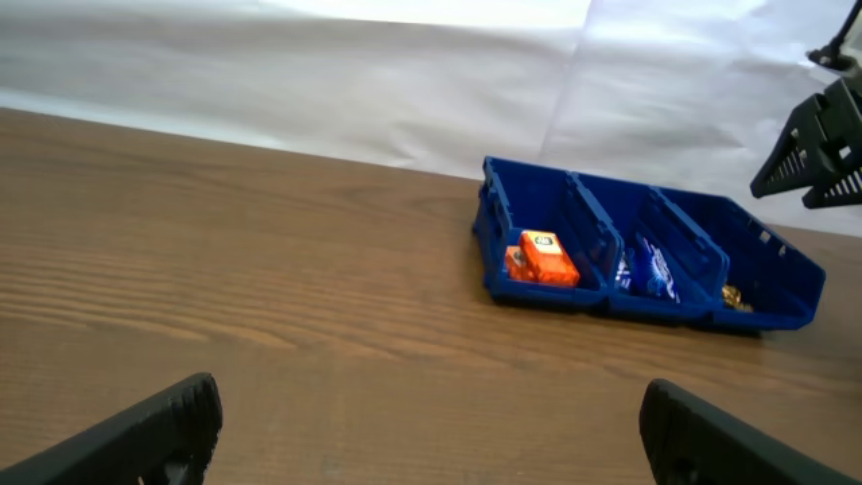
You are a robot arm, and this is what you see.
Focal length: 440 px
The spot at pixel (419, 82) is 5 inches above the table.
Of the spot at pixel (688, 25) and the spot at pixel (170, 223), the spot at pixel (170, 223) is lower.
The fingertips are 6 inches off the table.
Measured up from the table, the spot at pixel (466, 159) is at 1 inch.
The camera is 10 inches above the table.
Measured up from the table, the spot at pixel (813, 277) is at 3 inches.
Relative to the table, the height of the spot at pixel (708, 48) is 9 inches.
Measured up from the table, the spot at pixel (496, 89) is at 5 inches.
